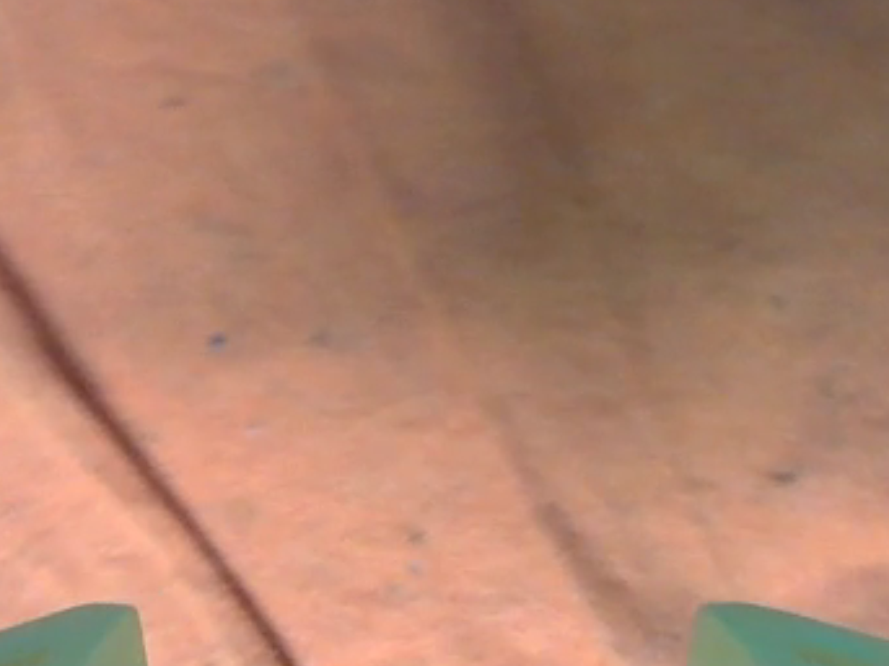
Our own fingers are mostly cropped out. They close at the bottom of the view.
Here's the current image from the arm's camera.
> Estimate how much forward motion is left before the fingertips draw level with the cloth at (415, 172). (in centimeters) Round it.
~8 centimeters
